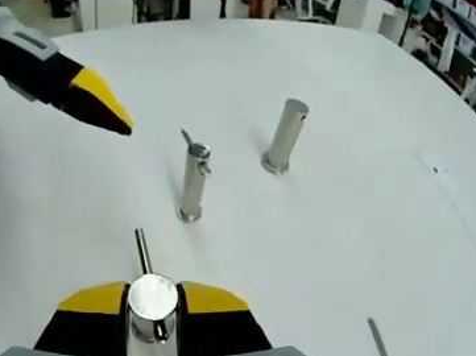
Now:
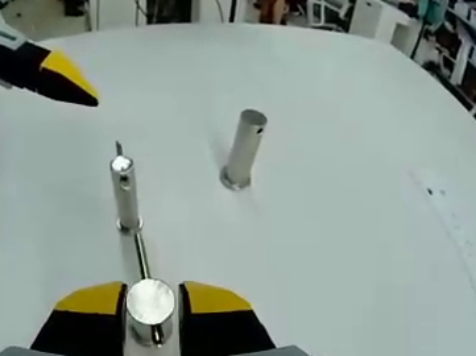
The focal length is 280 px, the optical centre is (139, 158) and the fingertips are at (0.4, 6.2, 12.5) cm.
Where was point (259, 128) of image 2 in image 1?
[302, 115]
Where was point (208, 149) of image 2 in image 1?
[245, 138]
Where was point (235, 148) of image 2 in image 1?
[278, 134]
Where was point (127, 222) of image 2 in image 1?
[188, 209]
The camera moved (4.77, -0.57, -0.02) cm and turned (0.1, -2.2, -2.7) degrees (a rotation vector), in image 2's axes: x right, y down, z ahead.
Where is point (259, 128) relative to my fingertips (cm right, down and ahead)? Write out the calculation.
Match in image 1: (302, 115)
Lens distortion: too large to triangulate
Depth ≈ 17.5 cm
Right of the camera ≈ 8.0 cm
Down from the camera ≈ -2.0 cm
Offset = (right, down, depth) − fingertips = (8.0, -2.0, 17.5) − (0.4, 6.2, 12.5) = (7.6, -8.2, 5.0) cm
Is that point where the fingertips would close? no
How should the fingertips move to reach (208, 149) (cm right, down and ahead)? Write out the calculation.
Match in image 1: (245, 138)
Lens distortion: too large to triangulate
Depth ≈ 24.9 cm
Right of the camera ≈ 6.3 cm
Down from the camera ≈ -0.8 cm
Offset = (right, down, depth) − fingertips = (6.3, -0.8, 24.9) − (0.4, 6.2, 12.5) = (5.9, -7.0, 12.4) cm
Is that point where the fingertips would close? no
